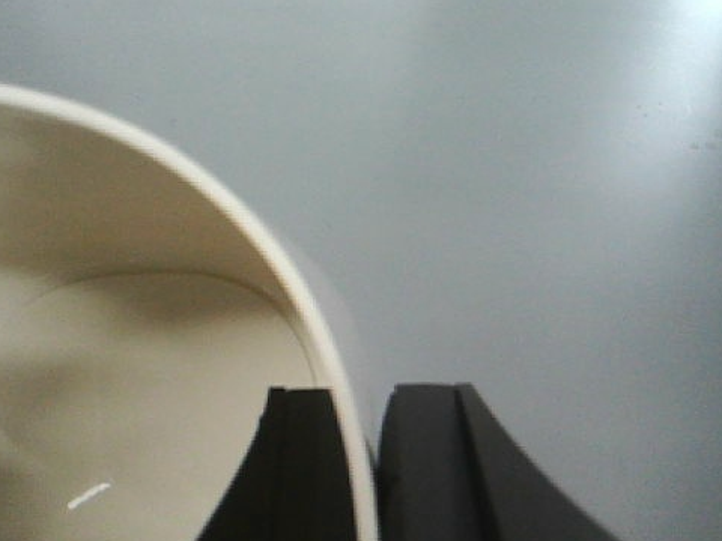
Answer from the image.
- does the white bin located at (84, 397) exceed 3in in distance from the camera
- Yes.
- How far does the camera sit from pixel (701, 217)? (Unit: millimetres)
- About 1451mm.
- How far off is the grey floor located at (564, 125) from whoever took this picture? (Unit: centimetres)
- About 169.2cm.
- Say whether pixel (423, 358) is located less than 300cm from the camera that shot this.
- Yes.
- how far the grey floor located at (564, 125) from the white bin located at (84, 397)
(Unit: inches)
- About 65.1in.
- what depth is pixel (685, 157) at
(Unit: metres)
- About 1.579m.
